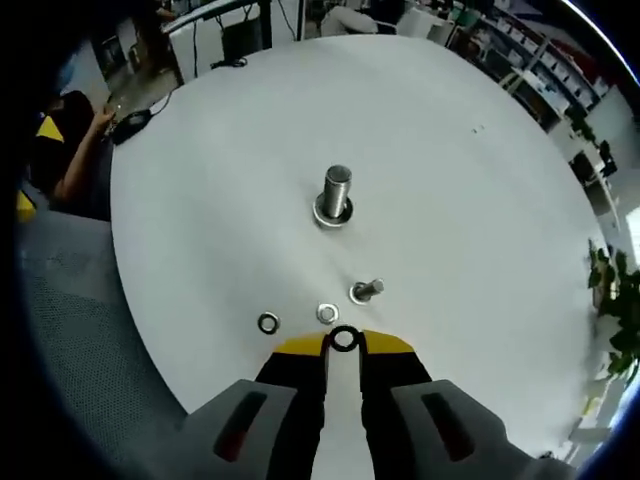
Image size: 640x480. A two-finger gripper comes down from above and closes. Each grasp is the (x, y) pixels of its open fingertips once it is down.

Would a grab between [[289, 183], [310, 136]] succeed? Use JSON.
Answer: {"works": false, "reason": "misses"}

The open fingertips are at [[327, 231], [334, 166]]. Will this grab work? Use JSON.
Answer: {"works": true}

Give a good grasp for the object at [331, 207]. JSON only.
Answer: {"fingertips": [[309, 196], [358, 201]]}

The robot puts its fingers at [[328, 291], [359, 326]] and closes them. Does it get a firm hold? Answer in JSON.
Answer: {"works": false, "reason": "misses"}

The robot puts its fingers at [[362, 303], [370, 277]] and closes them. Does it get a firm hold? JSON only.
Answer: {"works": true}

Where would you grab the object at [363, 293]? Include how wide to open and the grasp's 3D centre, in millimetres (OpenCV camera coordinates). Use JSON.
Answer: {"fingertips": [[352, 273], [380, 308]], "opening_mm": 34, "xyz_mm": [23, 39, 153]}

